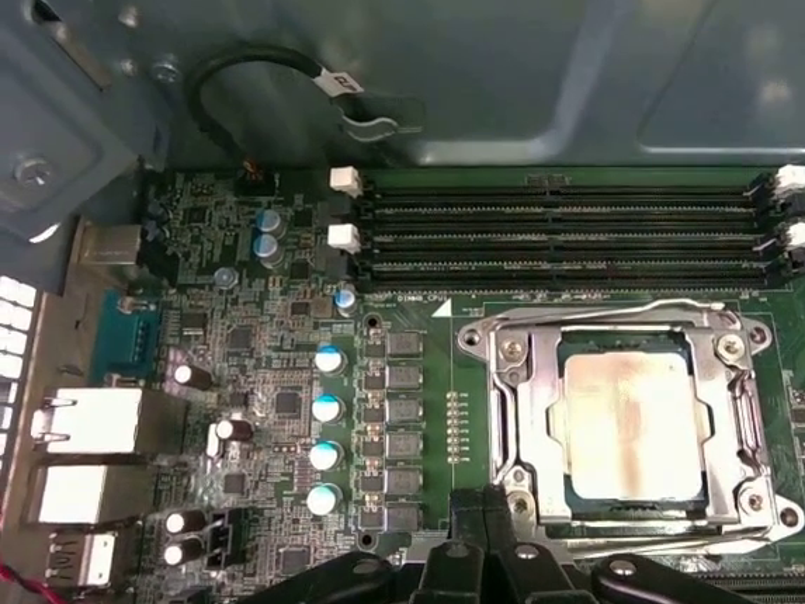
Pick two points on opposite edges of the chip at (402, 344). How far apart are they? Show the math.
Real size ≈ 1.1 cm
Edge pixels: (387, 344), (422, 344)
Size in the image = 422 − 387 = 35 px
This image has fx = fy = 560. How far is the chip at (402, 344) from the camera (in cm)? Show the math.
Depth = focal length × real size / size in the image = 560 × 1.1 / 35 = 17.6 cm
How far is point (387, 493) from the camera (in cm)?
16.2
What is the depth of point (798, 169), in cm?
17.9
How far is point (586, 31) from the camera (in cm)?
14.2
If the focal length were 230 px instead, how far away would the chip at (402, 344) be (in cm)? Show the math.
Depth = focal length × real size / size in the image = 230 × 1.1 / 35 = 7.2 cm
